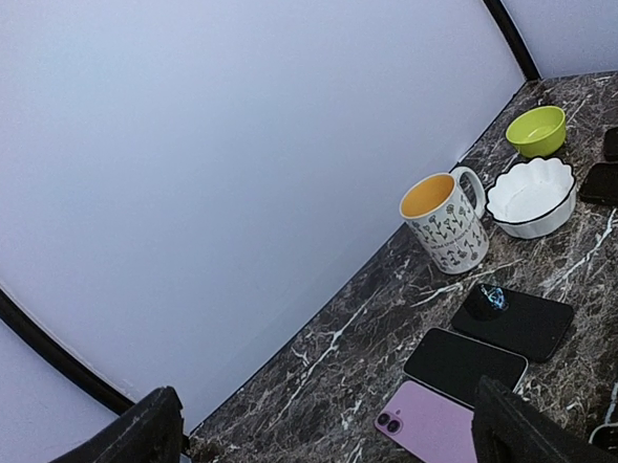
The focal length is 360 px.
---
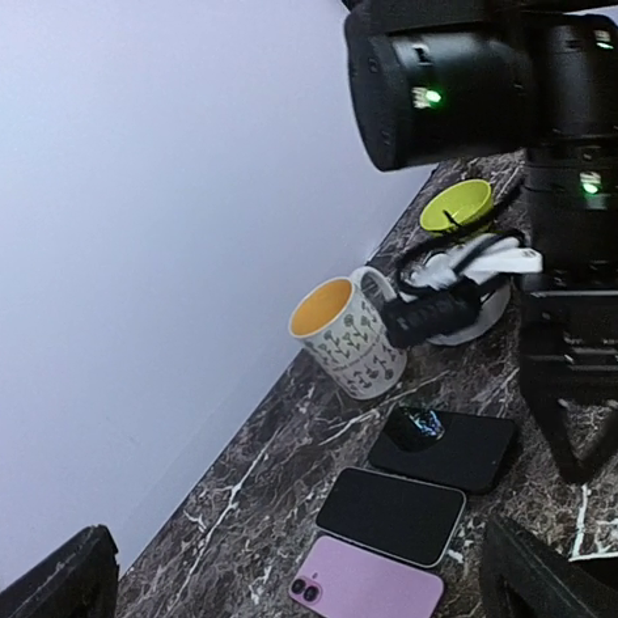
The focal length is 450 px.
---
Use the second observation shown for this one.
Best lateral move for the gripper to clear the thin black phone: left.
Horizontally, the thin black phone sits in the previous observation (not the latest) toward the right.
